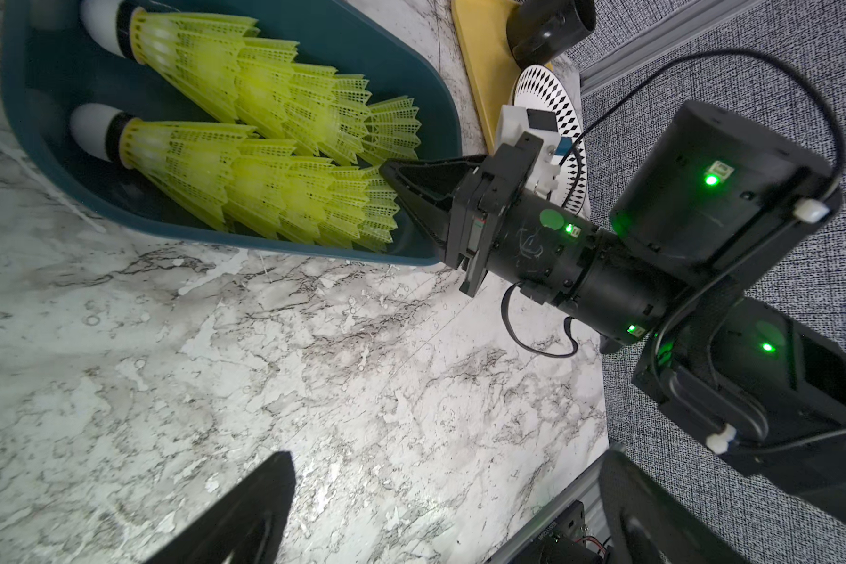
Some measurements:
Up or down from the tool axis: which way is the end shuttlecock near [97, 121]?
up
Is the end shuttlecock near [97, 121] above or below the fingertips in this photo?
above
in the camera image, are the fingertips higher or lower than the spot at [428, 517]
higher
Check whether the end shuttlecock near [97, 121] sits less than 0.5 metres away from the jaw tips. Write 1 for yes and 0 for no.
1
